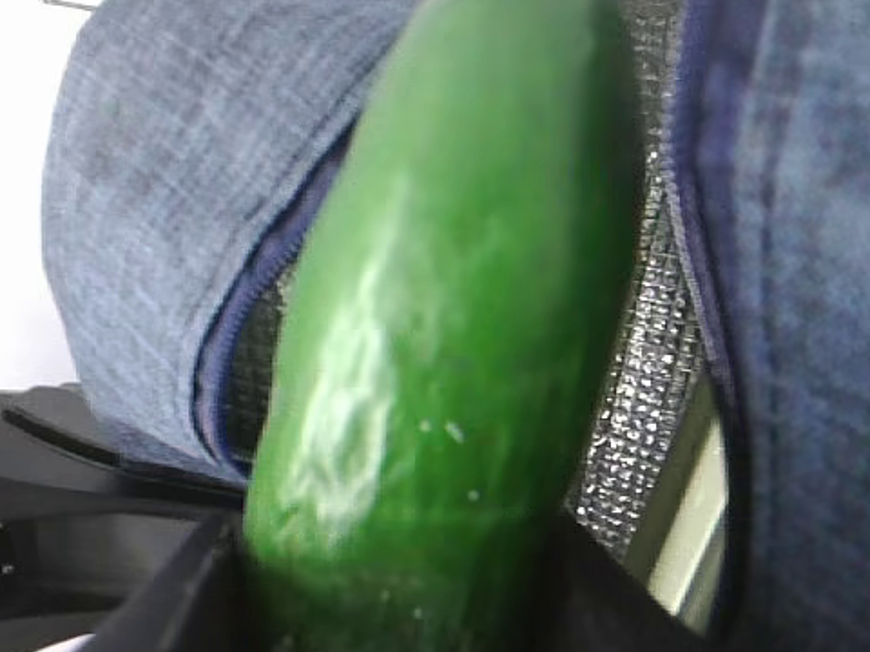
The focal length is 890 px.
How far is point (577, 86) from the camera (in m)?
0.085
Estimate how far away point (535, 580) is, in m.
0.104
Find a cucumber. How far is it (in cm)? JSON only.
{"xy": [441, 345], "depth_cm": 8.7}
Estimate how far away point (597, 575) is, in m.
0.097
